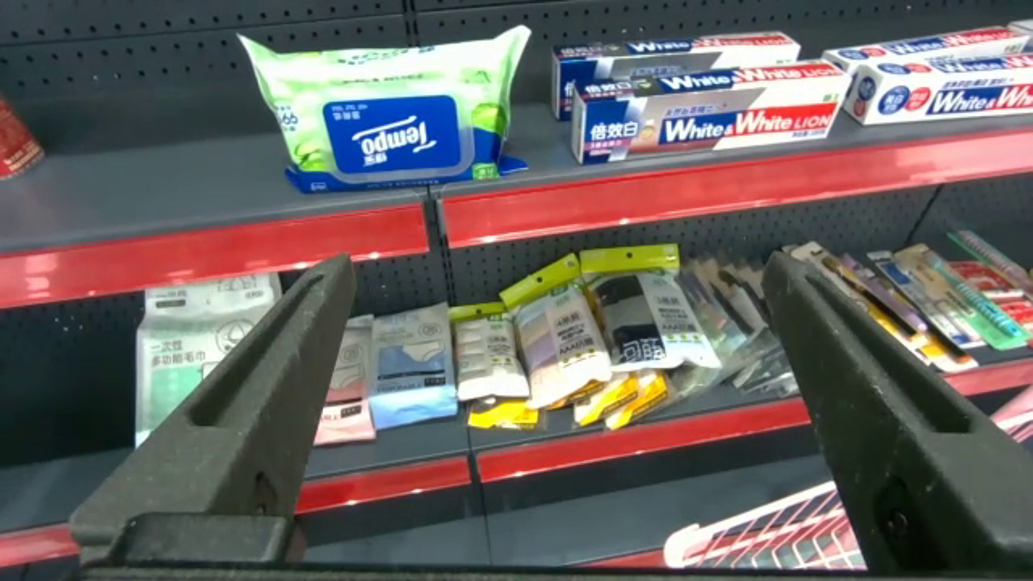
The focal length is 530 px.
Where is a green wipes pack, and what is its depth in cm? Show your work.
Location: (393, 113)
Edges: (276, 114), (508, 105)
Apparent span = √((508 − 276)² + (114 − 105)²) = 232 px
Real span ≈ 17.1 cm
Depth = focal length × real span / apparent span = 530 × 17.1 / 232 = 39.1 cm
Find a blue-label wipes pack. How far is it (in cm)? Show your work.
Location: (414, 384)
Edges: (376, 369), (452, 362)
Apparent span = √((452 − 376)² + (369 − 362)²) = 76 px
Real span ≈ 10.9 cm
Depth = focal length × real span / apparent span = 530 × 10.9 / 76 = 76.0 cm
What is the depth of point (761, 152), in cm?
45.6
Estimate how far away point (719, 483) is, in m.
1.046
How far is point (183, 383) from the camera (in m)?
0.709
